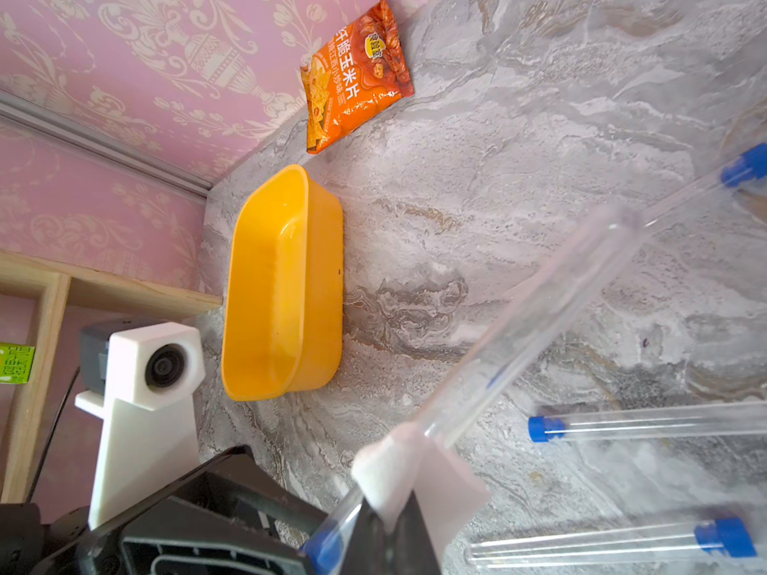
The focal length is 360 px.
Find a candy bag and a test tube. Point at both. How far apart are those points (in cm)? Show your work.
Candy bag: pixel (356, 77), depth: about 41.0 cm
Test tube: pixel (691, 539), depth: about 19.0 cm
Difference in the image plane: about 40.5 cm
Depth difference = 41.0 - 19.0 = 22.0 cm
Distance = sqrt(difference in the image plane^2 + depth difference^2) = sqrt(40.5^2 + 22.0^2) = 46.1 cm
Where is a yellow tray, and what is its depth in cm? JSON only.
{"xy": [285, 292], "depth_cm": 49.1}
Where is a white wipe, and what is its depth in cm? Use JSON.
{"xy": [402, 463], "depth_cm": 8.8}
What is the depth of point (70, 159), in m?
0.641
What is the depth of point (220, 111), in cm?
60.5
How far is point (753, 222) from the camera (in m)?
0.196
